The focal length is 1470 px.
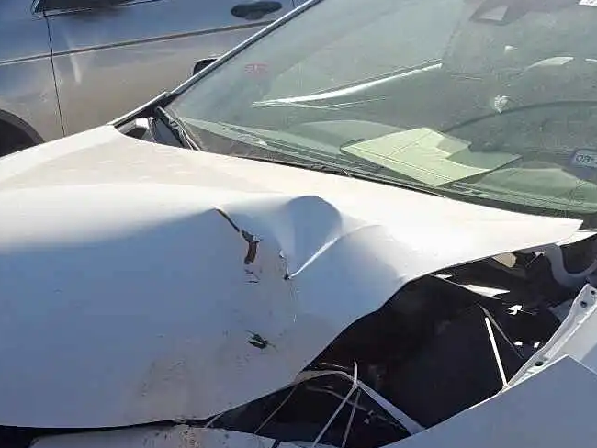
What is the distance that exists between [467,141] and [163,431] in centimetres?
127

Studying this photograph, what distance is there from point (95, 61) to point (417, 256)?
11.1 feet

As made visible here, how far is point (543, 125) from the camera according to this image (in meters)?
3.54

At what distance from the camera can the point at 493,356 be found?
2.82 meters

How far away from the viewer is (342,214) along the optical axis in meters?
2.99

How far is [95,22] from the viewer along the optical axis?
19.9ft

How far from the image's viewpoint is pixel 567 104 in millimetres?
3560

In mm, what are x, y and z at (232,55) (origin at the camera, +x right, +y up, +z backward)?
(-188, 492, -4389)

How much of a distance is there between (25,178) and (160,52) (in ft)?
8.69

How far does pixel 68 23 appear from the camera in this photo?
5.99 meters

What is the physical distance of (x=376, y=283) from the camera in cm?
278

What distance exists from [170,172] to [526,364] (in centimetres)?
117

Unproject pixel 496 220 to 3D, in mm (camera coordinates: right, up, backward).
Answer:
(426, 8, -3142)

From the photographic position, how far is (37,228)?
3114 mm

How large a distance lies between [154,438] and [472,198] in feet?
3.36

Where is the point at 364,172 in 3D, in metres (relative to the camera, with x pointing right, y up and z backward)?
(0.16, 0.12, -3.51)

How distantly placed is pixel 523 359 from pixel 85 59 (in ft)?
11.6

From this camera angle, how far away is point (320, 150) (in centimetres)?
370
